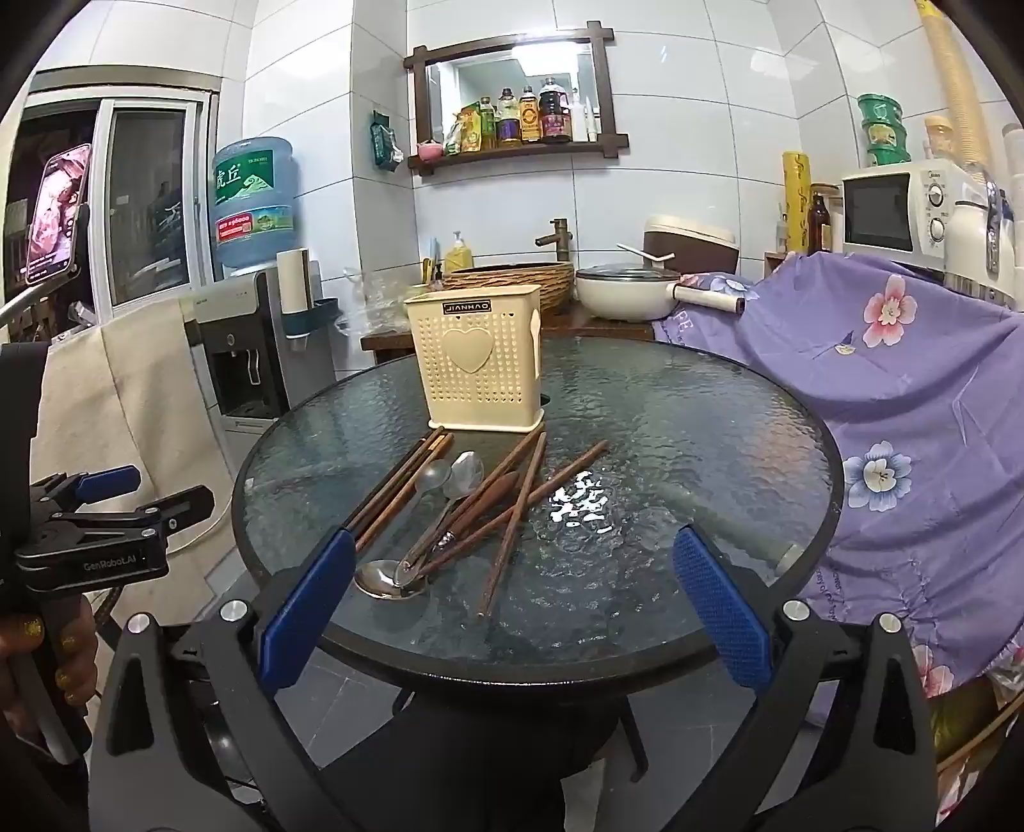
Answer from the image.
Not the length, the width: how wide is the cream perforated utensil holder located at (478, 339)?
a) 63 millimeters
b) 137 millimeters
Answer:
b
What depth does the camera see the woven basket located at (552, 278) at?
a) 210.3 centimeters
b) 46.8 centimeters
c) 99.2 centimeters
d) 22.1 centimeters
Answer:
c
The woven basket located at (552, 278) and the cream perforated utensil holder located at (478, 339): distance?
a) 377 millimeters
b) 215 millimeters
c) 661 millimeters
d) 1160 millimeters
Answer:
c
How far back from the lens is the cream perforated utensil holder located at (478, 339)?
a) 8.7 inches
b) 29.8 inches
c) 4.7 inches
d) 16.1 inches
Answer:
d
